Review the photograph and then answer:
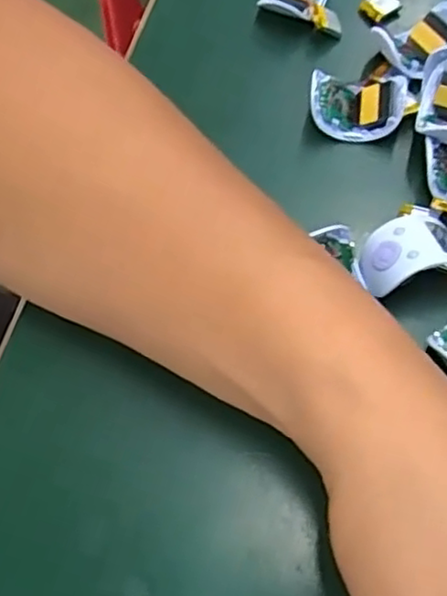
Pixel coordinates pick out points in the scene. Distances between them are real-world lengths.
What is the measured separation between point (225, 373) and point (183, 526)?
20.5 cm

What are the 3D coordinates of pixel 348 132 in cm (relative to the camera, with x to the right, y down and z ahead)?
(5.7, -7.4, 30.3)

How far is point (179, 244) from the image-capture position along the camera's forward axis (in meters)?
0.211

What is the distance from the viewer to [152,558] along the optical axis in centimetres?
38.2

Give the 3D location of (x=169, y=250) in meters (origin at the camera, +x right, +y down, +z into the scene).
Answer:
(-0.016, -0.015, 0.213)

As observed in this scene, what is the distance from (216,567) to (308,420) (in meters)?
0.234

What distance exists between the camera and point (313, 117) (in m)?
0.301

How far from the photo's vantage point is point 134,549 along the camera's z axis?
382mm

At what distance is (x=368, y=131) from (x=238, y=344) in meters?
0.149

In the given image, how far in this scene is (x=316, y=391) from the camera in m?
0.179

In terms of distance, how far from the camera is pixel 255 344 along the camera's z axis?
19.3 centimetres

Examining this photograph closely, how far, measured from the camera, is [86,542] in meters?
0.382

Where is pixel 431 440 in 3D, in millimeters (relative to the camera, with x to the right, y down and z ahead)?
(52, 36, 165)

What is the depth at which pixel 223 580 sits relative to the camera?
0.383 metres

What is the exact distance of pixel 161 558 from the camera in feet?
1.251
